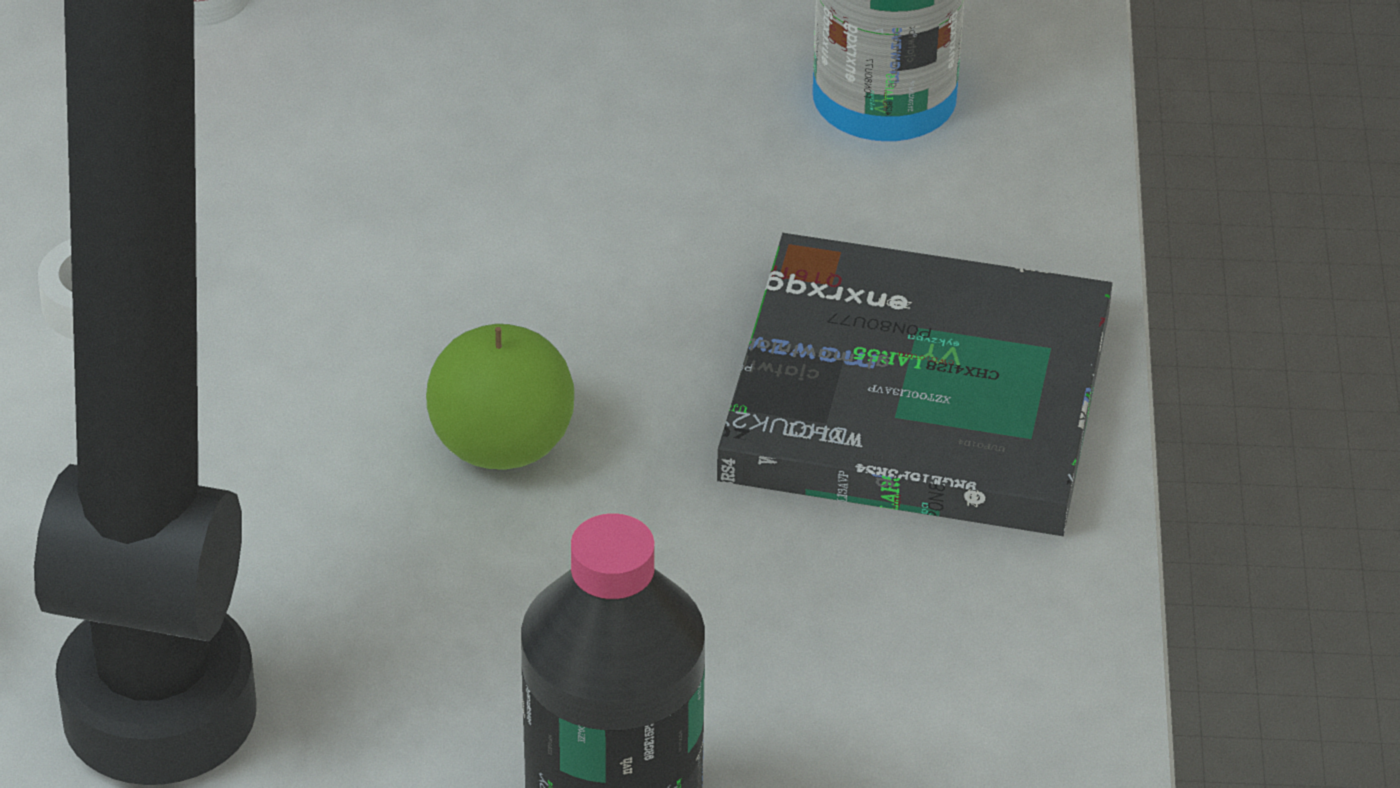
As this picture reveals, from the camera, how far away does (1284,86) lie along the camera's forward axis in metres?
3.033

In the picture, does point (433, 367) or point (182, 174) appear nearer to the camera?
point (182, 174)

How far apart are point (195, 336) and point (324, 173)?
36.2cm

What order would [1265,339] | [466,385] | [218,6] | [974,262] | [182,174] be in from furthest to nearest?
[1265,339], [218,6], [974,262], [466,385], [182,174]

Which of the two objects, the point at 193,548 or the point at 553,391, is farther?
the point at 553,391

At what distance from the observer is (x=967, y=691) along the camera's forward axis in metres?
1.554

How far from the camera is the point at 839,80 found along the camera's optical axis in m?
1.784

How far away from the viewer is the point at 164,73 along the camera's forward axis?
53.15 inches

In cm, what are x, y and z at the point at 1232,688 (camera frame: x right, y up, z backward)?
(35.3, -19.5, -258.1)

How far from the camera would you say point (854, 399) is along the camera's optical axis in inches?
64.76

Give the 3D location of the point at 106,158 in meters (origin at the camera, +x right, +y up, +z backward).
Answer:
(-0.207, 0.082, -1.363)

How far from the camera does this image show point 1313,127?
299.8cm

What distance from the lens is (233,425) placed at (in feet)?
5.441

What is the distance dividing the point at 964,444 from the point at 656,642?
0.862ft

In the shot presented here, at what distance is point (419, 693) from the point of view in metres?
1.550

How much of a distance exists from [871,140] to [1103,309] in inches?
6.58

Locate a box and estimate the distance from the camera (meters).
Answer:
(917,384), 1.652 meters

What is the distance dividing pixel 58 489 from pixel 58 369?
0.761ft
